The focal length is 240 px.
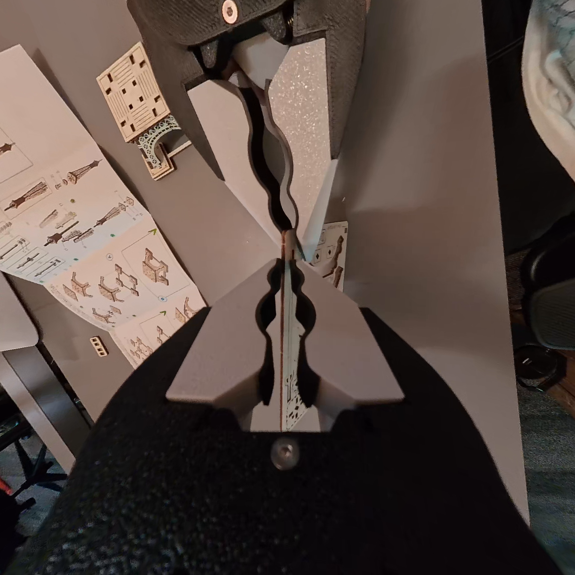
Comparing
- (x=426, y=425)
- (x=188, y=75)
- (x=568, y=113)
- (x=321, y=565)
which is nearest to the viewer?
(x=321, y=565)

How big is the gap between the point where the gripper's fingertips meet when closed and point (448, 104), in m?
0.16

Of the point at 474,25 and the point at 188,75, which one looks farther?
the point at 474,25

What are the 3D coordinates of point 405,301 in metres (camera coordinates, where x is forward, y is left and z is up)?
(0.217, -0.106, -0.013)

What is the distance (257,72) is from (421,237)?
0.528 feet

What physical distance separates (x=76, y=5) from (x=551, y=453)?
179.7cm

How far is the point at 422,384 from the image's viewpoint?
0.223ft

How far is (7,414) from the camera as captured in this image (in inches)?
22.92

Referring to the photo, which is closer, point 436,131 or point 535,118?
point 436,131

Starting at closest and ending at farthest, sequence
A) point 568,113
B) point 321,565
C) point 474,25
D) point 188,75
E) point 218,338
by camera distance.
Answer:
1. point 321,565
2. point 218,338
3. point 188,75
4. point 474,25
5. point 568,113

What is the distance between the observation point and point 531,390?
2.032 ft

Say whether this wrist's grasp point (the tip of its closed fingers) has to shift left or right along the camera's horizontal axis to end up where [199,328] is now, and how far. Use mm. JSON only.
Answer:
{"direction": "left", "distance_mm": 32}

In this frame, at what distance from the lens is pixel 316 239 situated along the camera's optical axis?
5.78 inches

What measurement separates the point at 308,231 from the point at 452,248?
0.437 ft

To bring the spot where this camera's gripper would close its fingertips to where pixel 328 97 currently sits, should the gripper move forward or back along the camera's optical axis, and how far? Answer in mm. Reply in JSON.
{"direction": "back", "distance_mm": 55}

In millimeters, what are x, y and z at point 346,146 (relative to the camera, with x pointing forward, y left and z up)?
(189, -46, 111)

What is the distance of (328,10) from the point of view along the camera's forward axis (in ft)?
0.27

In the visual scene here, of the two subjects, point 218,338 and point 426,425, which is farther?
point 218,338

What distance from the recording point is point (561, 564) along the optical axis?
3.984 ft

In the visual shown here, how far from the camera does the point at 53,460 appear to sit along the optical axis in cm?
193.8

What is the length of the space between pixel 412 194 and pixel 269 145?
0.387 ft

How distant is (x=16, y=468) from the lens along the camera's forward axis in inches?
84.28

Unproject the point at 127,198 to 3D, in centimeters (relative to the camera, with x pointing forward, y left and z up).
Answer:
(24.0, 16.0, 8.9)

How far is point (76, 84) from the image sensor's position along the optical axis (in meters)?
0.22

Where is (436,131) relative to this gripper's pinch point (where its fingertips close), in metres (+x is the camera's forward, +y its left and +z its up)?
(0.020, -0.106, 0.098)

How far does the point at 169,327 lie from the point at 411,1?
1.151ft

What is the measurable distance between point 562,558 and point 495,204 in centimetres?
212.6
